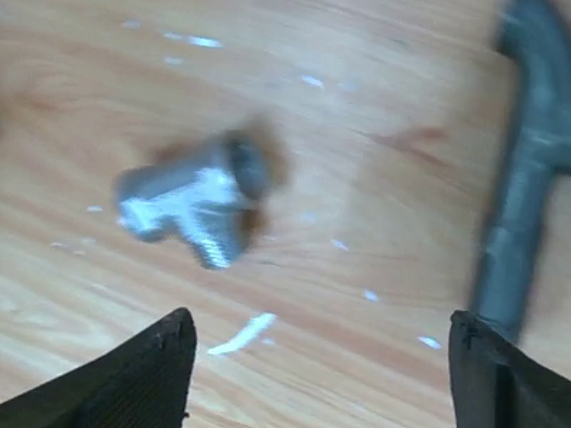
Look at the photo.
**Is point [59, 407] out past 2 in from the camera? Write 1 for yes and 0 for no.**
1

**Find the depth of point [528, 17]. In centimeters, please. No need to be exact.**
Approx. 15 cm.

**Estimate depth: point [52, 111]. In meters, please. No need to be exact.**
Approx. 0.23 m.

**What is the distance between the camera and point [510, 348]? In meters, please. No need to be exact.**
Approx. 0.11 m.

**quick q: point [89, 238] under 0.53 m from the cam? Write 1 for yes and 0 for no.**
1

